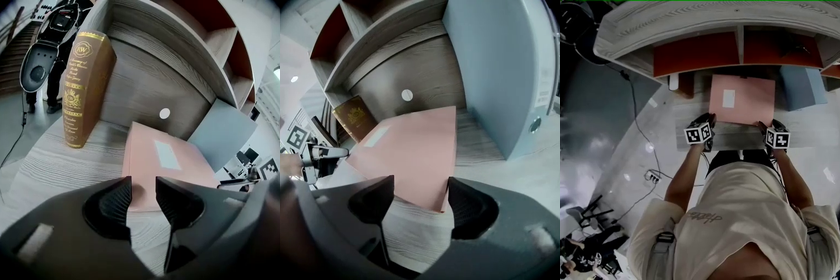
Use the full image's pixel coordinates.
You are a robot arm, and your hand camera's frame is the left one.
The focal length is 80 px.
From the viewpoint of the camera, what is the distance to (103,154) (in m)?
0.19

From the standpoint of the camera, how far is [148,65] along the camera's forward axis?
0.678 ft

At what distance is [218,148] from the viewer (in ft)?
0.97

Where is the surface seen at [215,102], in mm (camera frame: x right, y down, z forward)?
(393, -196, 310)

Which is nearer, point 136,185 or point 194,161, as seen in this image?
point 136,185

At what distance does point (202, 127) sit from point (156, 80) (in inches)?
13.43

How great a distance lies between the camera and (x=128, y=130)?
327 mm

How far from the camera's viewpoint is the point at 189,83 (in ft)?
0.86

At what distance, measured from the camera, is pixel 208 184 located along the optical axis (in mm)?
151

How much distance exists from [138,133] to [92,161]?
0.12 meters

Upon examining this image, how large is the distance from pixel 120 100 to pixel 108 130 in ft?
0.37

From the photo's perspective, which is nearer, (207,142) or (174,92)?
(174,92)

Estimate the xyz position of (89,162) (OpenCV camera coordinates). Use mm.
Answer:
(-108, 48, 161)

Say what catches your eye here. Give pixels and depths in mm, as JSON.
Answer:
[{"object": "upright brown book", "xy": [84, 88], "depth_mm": 101}, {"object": "pink folder", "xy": [147, 156], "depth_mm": 151}]

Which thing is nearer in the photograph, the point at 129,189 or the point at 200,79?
the point at 129,189

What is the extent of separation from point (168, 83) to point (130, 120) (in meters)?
0.20

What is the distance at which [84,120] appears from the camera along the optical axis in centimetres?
14.4

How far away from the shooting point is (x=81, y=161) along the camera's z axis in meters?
0.15
